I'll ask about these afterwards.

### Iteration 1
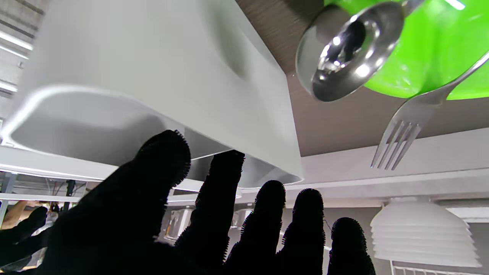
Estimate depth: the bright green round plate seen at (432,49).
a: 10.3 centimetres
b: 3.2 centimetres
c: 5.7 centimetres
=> a
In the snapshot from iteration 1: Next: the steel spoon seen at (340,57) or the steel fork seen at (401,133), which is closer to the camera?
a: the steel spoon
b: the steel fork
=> a

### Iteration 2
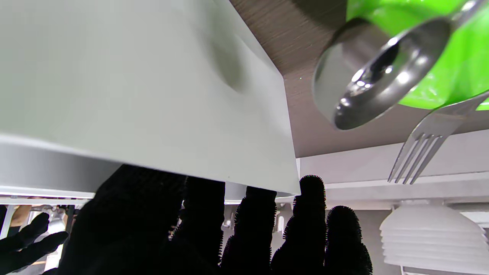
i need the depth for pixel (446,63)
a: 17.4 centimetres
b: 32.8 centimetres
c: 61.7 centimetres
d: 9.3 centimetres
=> d
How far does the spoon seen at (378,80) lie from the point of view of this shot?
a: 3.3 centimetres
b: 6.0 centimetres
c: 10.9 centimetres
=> b
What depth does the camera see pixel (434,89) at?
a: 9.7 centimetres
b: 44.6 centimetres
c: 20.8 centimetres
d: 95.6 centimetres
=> a
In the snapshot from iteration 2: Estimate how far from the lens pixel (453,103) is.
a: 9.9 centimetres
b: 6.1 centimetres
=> a
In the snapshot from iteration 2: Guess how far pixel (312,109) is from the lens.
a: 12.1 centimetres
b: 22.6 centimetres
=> b

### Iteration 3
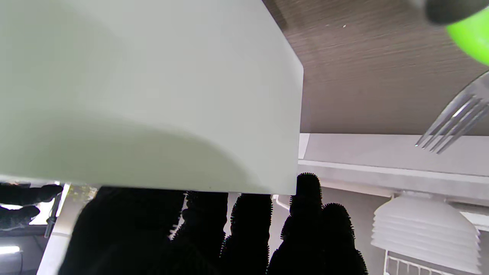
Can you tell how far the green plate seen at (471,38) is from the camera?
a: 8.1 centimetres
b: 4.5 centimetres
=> a

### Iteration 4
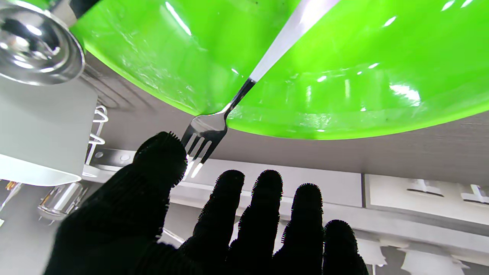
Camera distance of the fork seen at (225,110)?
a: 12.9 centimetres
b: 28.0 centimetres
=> a

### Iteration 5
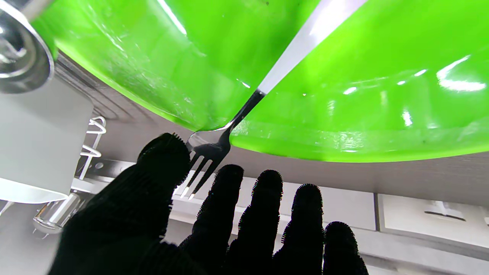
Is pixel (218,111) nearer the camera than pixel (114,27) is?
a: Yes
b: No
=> b
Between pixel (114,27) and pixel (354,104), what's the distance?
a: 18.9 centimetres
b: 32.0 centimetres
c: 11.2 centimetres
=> c
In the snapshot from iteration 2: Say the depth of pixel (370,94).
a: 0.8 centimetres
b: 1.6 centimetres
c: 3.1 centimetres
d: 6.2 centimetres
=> d

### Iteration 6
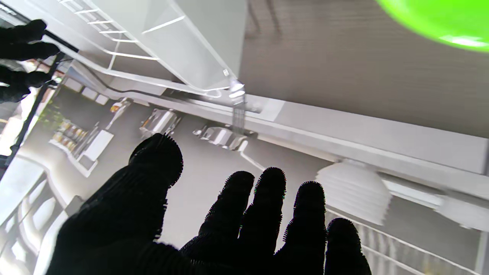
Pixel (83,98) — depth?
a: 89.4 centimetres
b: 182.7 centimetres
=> a
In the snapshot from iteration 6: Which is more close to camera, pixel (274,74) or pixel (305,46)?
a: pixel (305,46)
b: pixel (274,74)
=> a
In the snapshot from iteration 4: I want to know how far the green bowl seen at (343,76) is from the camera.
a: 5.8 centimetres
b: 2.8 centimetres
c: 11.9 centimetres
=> c
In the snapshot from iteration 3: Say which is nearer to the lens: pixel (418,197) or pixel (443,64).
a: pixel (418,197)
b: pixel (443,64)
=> b
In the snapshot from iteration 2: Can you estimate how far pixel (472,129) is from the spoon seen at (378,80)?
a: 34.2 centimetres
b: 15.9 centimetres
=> a
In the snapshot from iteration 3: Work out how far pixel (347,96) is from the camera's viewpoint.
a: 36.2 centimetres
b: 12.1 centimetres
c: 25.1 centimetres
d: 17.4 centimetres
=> c
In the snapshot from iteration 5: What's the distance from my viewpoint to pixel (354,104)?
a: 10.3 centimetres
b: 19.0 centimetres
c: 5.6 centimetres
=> a
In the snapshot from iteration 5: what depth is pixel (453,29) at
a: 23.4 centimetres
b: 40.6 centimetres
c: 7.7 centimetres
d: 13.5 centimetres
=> c
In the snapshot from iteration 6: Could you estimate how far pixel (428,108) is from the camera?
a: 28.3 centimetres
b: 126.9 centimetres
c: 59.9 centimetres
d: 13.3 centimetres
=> a
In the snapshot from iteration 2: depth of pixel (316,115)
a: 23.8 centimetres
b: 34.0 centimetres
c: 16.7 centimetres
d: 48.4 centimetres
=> a
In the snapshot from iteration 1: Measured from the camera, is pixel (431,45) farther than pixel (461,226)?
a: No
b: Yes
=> a
